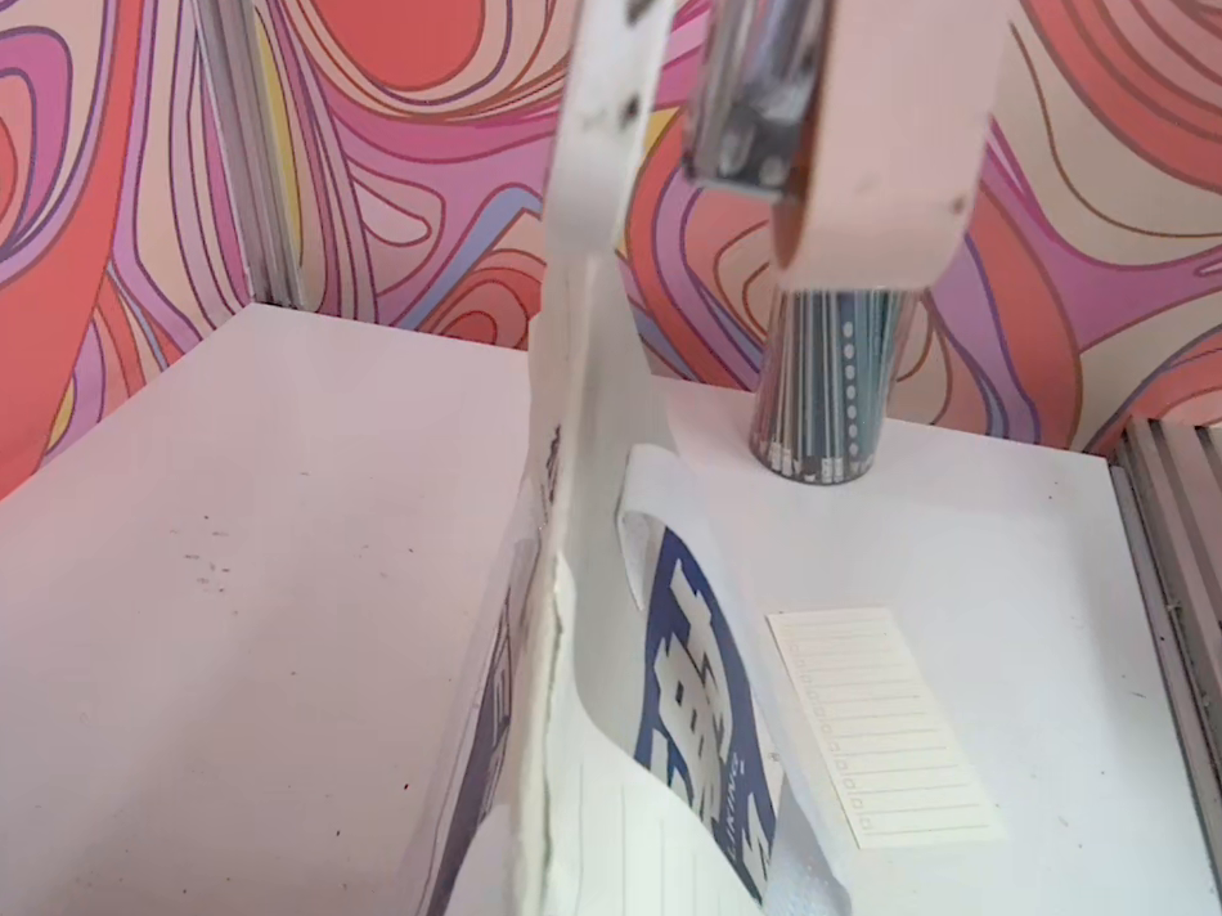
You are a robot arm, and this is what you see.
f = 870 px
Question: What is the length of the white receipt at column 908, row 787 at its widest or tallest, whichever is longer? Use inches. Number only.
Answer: 5.1

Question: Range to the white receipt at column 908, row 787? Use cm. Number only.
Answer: 40.9

